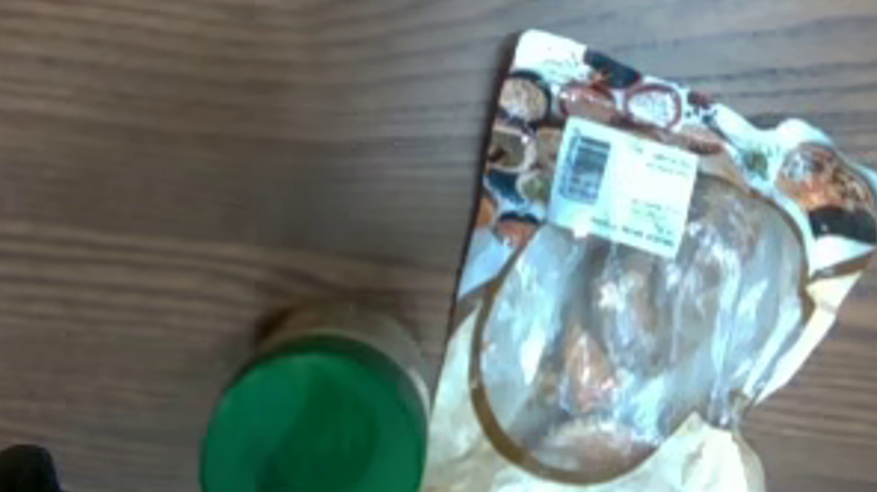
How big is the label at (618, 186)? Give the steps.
True size ≈ 4.8 cm
Edges: (557, 171), (689, 205)
Apparent size = √((689 − 557)² + (205 − 171)²) = 136 px
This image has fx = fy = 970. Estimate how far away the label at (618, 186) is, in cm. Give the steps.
Distance from the camera = focal length × true size ÷ apparent size = 970 × 4.8 ÷ 136 = 34.2 cm
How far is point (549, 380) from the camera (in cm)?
36.0
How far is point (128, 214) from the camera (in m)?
0.354
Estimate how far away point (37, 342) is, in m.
0.352
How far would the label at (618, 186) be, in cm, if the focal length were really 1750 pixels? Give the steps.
Distance from the camera = focal length × true size ÷ apparent size = 1750 × 4.8 ÷ 136 = 61.8 cm
